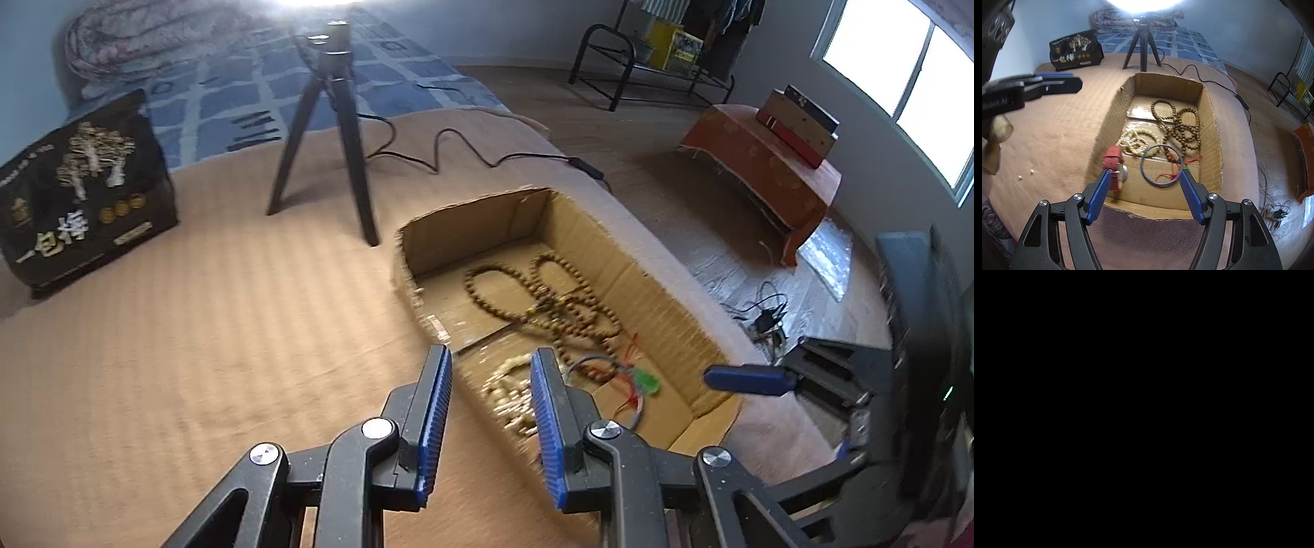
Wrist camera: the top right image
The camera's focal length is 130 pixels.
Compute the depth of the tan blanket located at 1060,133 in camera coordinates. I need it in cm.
25cm.
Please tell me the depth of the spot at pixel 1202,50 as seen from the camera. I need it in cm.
59cm.
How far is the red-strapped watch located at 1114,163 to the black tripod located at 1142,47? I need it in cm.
31cm.
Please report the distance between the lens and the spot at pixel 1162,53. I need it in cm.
50cm.
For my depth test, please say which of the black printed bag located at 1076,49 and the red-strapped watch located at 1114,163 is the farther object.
The black printed bag.
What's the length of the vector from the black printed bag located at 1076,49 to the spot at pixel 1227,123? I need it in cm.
57cm.
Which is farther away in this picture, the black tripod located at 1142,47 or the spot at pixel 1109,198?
The black tripod located at 1142,47.
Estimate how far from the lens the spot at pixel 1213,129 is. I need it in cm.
19cm.
